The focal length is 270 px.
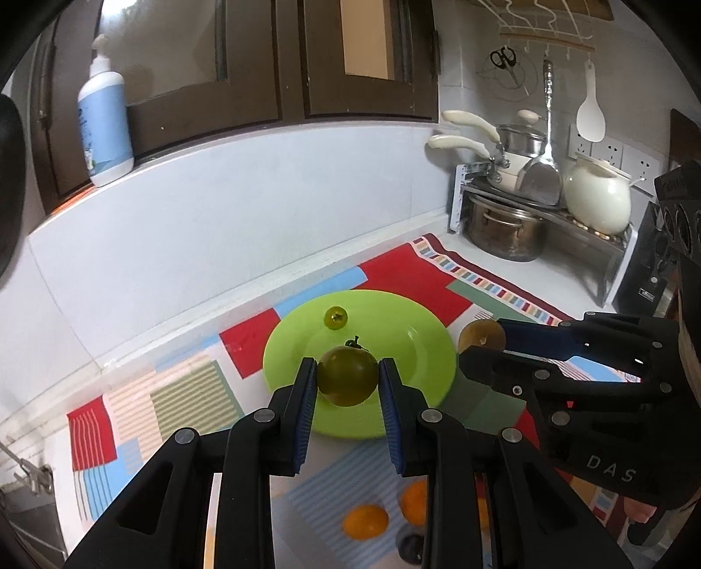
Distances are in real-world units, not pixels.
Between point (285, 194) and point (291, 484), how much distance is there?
0.332m

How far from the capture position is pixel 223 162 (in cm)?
25.5

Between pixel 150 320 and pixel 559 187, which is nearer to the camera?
pixel 150 320

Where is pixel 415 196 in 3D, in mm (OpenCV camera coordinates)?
(136, -198, 494)

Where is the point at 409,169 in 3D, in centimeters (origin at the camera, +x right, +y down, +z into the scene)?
(11.5, -23.6, 44.8)

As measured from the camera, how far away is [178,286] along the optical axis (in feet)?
0.942

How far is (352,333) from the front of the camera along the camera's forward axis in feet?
1.128

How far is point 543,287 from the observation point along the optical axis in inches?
16.21

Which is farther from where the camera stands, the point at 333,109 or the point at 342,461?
the point at 333,109

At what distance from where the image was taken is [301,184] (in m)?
0.336

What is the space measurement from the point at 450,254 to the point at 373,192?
0.198 m

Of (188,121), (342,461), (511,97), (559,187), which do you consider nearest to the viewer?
(342,461)

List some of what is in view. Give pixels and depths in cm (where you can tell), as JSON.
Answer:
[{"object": "green tomato", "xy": [348, 376], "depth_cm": 11.0}, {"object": "green plate", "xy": [412, 350], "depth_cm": 31.3}, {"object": "soap bottle", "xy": [104, 117]}]

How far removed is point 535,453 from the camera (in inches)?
2.10

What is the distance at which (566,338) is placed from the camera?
107 mm

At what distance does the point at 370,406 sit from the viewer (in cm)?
25.6

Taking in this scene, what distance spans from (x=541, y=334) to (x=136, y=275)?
37.7 centimetres

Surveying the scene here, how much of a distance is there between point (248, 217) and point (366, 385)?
0.276 metres
